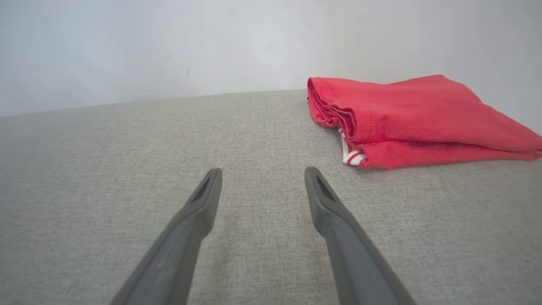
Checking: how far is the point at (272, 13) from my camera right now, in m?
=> About 0.407 metres
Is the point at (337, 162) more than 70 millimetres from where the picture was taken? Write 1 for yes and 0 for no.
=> 1
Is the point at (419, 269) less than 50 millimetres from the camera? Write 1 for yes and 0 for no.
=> 0
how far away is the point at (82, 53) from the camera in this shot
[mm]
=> About 431 millimetres
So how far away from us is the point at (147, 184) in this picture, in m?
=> About 0.170 metres
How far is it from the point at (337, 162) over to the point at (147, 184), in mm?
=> About 162 millimetres
